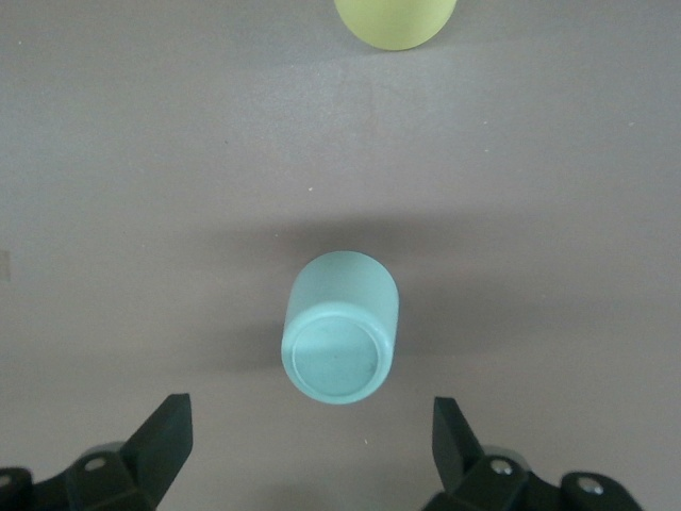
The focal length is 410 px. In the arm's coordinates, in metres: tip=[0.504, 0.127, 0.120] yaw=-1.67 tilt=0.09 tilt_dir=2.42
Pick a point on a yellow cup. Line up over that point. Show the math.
Yellow cup: at (386, 23)
Where the gripper would land: (325, 360)
Gap right in the picture ≈ 0.031 m
Gap up in the picture ≈ 0.172 m
Picture right, in the arm's axes = (cos(yaw), sin(yaw)) = (cos(-1.67), sin(-1.67)) = (-0.099, -0.995)
Picture up, in the arm's axes = (-sin(yaw), cos(yaw)) = (0.995, -0.099)
Move = gap right × picture right + gap up × picture up = 0.031 × (-0.099, -0.995) + 0.172 × (0.995, -0.099) = (0.168, -0.048) m
Target = tip + move = (0.504, 0.127) + (0.168, -0.048) = (0.672, 0.079) m
Length of the move = √(0.168² + (-0.048)²) = 0.175 m
Lined up to begin with (within 0.02 m)? 0.175 ≥ 0.02, so no
